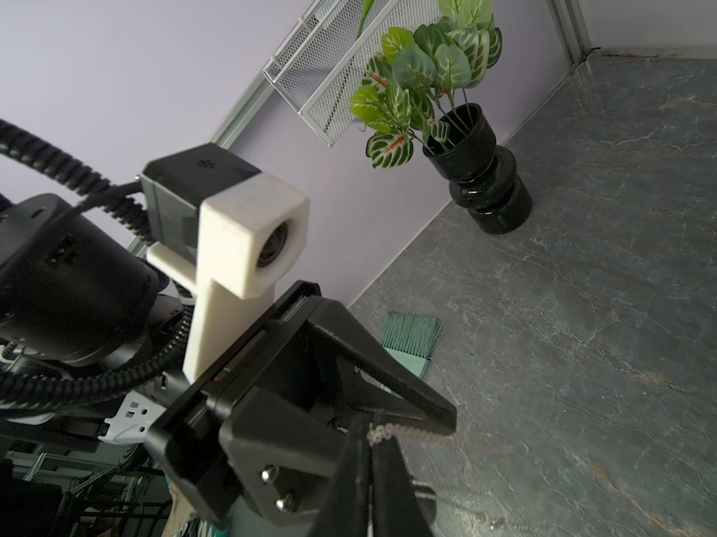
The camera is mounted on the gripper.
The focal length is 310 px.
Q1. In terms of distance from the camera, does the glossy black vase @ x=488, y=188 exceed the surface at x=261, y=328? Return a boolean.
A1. true

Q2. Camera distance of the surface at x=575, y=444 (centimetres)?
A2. roughly 31.9 cm

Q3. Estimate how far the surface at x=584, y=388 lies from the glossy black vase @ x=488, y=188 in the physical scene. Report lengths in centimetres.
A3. roughly 25.7 cm

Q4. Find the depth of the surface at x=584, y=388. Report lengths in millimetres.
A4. roughly 334 mm

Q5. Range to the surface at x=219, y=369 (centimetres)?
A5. roughly 13.4 cm

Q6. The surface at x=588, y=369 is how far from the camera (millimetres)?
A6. roughly 340 mm

